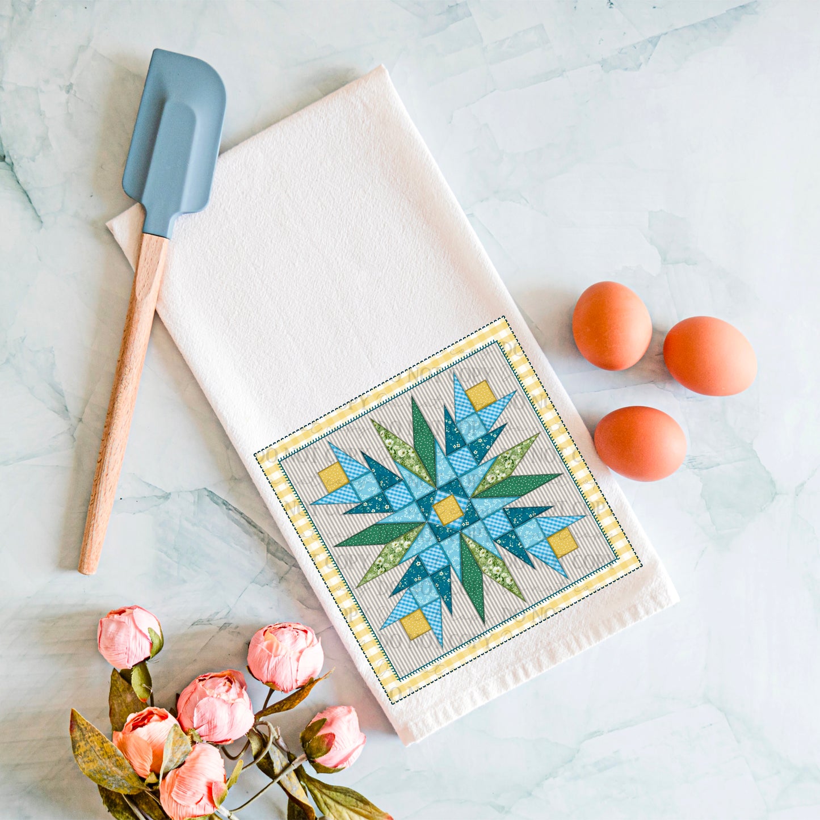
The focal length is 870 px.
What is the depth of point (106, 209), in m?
0.549
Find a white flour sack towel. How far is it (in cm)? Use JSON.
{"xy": [399, 412], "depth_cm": 54.6}
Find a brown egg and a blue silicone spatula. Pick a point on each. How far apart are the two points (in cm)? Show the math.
Brown egg: at (611, 326), depth ≈ 51.4 cm
Blue silicone spatula: at (165, 196), depth ≈ 52.8 cm
Offset in the image plane ≈ 28.1 cm
Depth offset = 52.8 - 51.4 = 1.4 cm
Total distance = √(offset in the image plane² + depth offset²) = √(28.1² + 1.4²) = 28.1 cm
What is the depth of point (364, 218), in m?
0.541
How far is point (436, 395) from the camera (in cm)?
54.6
